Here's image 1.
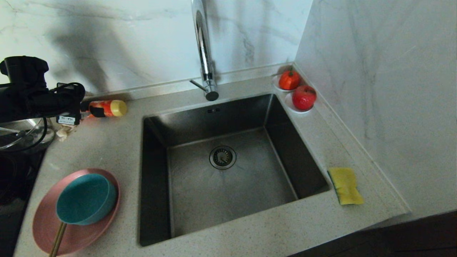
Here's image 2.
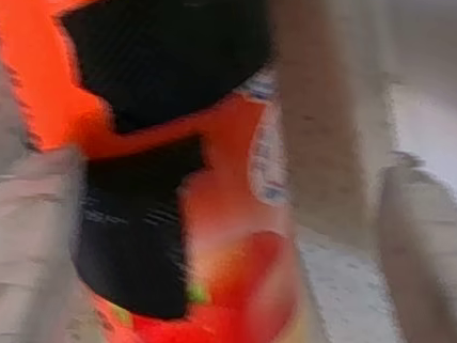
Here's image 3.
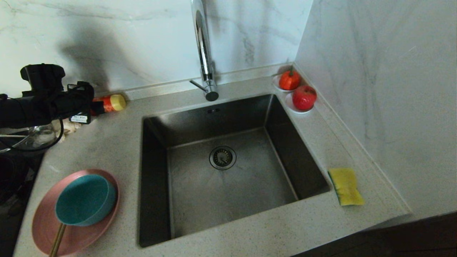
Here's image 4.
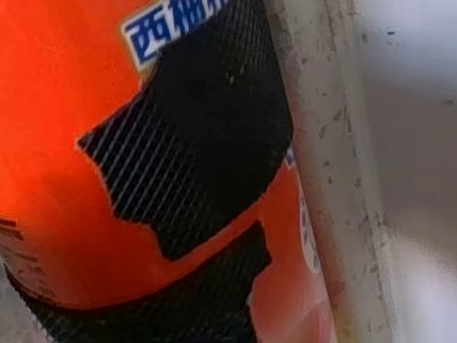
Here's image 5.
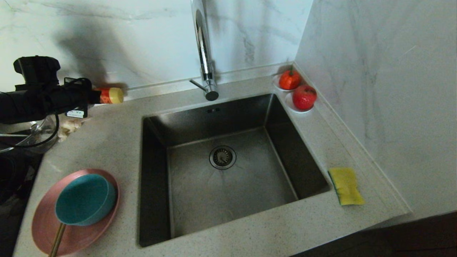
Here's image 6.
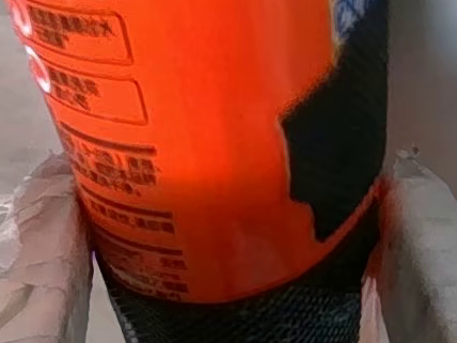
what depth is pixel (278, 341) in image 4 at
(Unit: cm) 10.3
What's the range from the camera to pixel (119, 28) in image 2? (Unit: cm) 11.7
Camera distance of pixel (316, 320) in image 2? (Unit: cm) 27.9
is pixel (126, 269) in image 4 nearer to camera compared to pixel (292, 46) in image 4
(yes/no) yes
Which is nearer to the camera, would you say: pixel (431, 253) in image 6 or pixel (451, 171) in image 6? pixel (431, 253) in image 6
